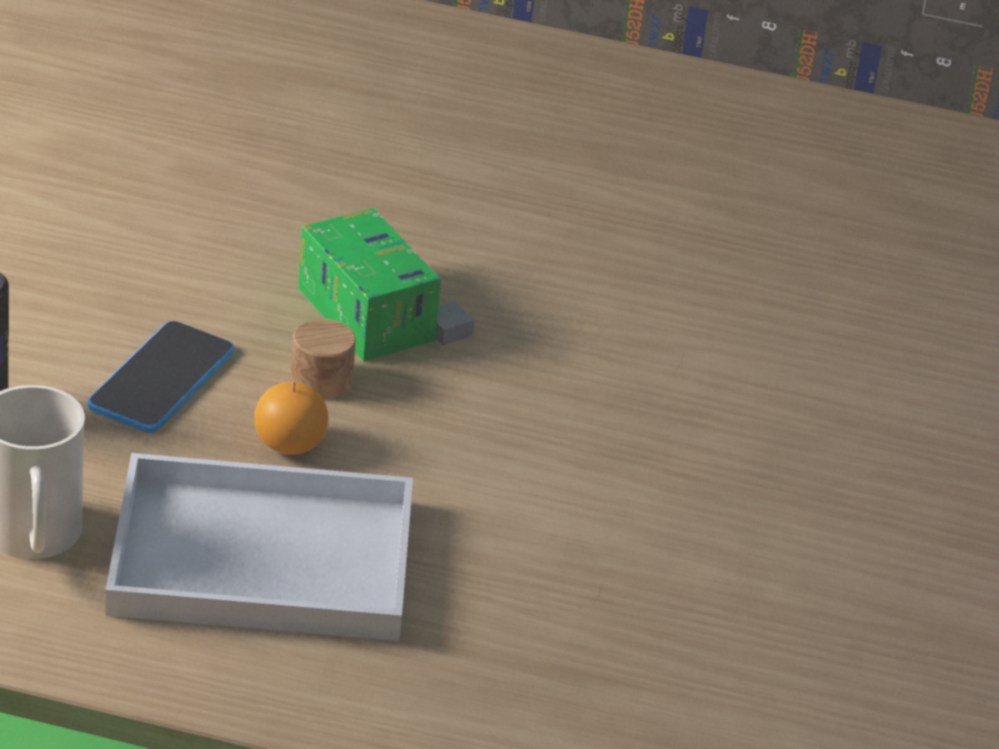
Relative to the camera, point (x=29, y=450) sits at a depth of 2.66 meters.
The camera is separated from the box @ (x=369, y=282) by 2.95 meters.
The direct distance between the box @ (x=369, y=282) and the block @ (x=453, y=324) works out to 0.09 meters.
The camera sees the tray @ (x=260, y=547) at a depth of 2.76 meters.
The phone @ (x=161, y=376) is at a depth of 2.92 meters.
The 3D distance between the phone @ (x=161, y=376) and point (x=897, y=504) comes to 0.63 meters.
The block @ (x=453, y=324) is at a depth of 3.00 meters.
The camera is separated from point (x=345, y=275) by 2.96 meters.
